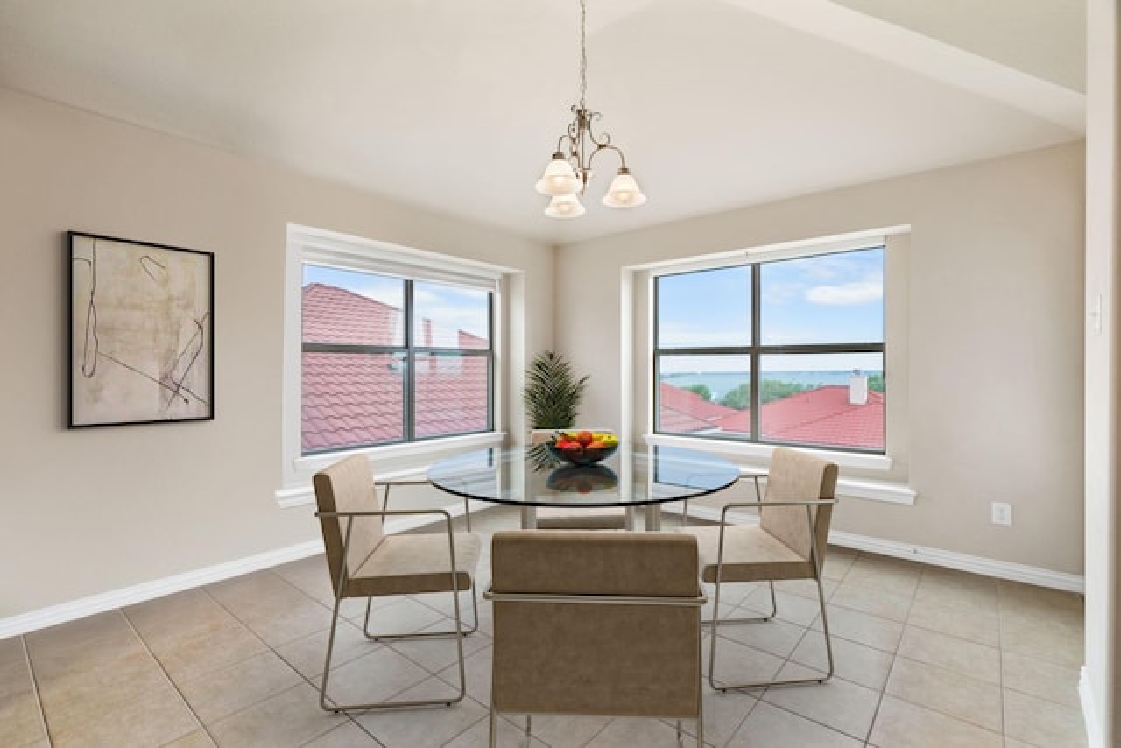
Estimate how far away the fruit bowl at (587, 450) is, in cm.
234.8
